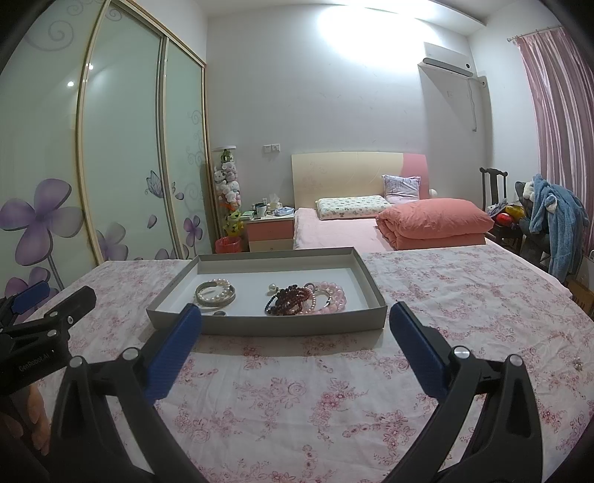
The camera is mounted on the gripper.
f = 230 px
Tell me the distance from the viewpoint to the surface at column 209, row 318.

0.255 meters.

what is distance of the surface at column 291, row 325 to the camera

0.253 meters.

I'd like to know which is nearer the camera: the surface at column 426, row 191 or the surface at column 210, row 411.

The surface at column 210, row 411.

Length of the straight line joining the surface at column 420, row 150 and the surface at column 210, row 411?

2.715 meters.

What's the distance to the surface at column 463, row 289 from the camera position?

0.301 meters.

From the camera, how far is the surface at column 461, row 127?

1.988 meters.

So how far away from us is the surface at column 420, row 150 in this picture?

2.122 meters.

